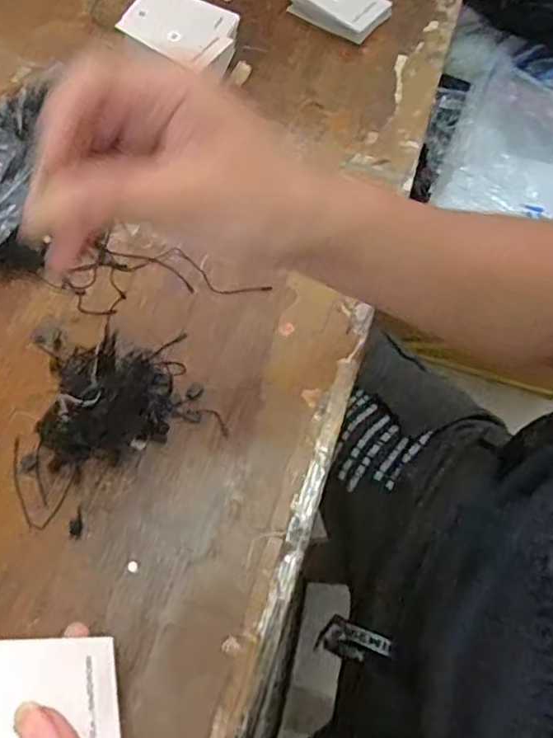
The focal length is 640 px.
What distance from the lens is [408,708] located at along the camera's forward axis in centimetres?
45.4

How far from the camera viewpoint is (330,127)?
505mm

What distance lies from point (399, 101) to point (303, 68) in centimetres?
8.6

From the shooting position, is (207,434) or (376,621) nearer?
(207,434)

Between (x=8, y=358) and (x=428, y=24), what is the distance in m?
0.472

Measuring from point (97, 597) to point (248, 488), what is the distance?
0.323 ft

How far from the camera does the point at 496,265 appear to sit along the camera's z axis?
0.325 m

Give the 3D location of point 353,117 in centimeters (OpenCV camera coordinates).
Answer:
(6.4, -21.1, 51.4)

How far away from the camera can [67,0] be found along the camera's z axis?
1.729 ft

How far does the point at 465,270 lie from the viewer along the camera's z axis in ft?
1.025

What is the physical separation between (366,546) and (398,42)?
1.478 feet

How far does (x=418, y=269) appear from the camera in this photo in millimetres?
300

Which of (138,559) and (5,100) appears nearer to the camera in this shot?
(138,559)

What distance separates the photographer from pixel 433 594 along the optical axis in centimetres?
47.3

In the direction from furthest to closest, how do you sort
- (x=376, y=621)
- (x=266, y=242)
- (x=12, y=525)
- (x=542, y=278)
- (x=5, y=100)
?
(x=376, y=621), (x=5, y=100), (x=12, y=525), (x=542, y=278), (x=266, y=242)

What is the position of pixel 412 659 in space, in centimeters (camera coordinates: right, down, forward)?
(8.6, 18.3, 47.8)

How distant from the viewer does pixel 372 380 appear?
2.023 ft

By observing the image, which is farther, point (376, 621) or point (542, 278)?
point (376, 621)

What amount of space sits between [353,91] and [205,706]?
443mm

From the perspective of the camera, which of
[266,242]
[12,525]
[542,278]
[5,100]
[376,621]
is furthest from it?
[376,621]

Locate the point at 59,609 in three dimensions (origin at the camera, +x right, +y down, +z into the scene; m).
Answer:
(-0.115, 0.121, 0.359)

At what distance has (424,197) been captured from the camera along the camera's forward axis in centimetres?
95.6

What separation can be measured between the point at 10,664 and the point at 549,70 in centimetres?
118.7
